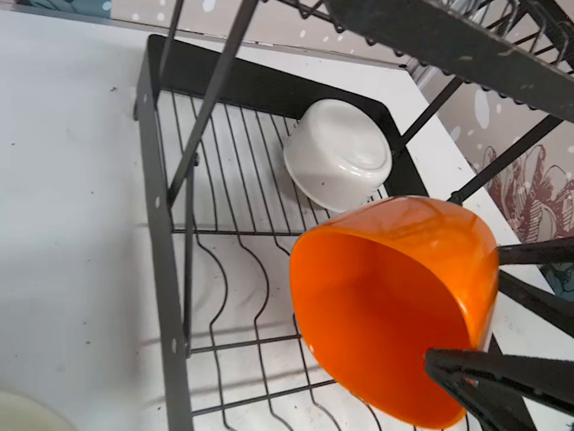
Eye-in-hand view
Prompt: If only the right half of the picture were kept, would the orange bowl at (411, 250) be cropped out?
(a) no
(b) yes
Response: a

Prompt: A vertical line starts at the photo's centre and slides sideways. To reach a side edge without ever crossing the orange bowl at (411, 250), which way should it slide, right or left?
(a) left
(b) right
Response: a

